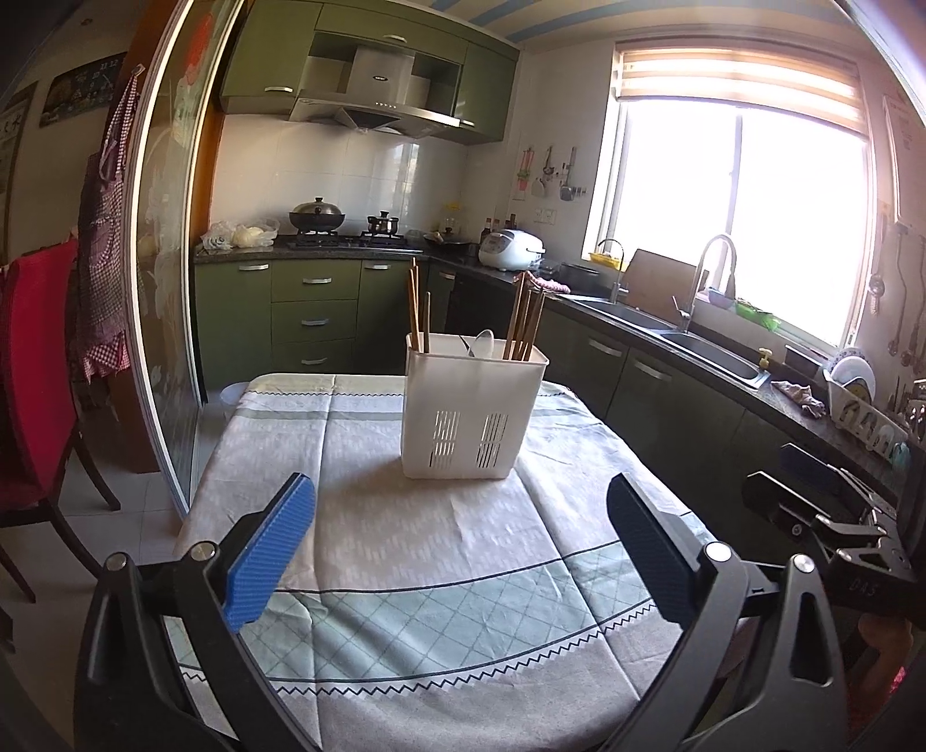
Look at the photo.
Find the true width of the white plastic rectangular utensil holder located at [467, 408]. Answer in cm. A rough figure will do. Answer: ~14 centimeters
